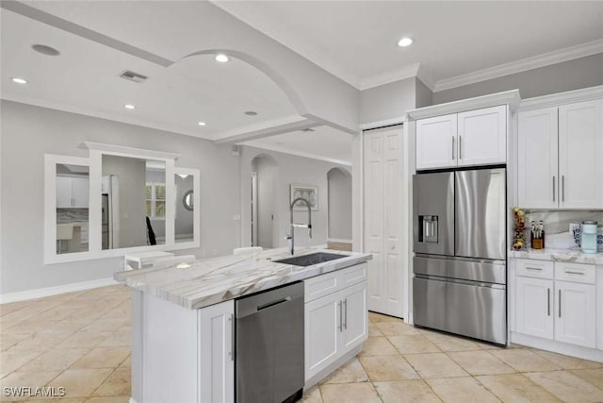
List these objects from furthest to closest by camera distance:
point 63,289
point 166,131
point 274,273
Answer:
point 166,131
point 63,289
point 274,273

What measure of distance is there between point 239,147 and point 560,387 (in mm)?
6421

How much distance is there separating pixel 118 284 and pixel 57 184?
6.12 ft

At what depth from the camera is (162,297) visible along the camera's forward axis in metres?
1.63

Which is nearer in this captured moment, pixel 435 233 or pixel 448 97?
pixel 435 233

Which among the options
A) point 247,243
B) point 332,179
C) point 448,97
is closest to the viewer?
point 448,97

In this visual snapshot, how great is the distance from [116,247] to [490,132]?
219 inches

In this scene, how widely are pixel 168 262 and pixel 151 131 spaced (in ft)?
13.2

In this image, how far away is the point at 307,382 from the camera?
87.3 inches

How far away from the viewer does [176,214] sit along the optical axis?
5.98m

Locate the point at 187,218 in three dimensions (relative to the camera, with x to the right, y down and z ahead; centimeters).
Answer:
(-226, 34, 613)

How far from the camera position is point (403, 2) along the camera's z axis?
8.03ft

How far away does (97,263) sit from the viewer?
5008 mm

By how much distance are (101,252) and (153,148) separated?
1989 mm

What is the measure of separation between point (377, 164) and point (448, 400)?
250 cm

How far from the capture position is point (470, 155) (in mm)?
3094

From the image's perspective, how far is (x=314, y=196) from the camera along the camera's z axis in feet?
30.4

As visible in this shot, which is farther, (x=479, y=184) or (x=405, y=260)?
(x=405, y=260)

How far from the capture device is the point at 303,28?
2.76 m

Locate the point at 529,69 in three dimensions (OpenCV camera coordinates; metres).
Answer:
(2.52, -1.46, 3.42)

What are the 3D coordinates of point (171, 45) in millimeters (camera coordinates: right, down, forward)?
(-814, -977, 1948)

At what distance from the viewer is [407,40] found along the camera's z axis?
9.75ft

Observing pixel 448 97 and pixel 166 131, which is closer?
pixel 448 97
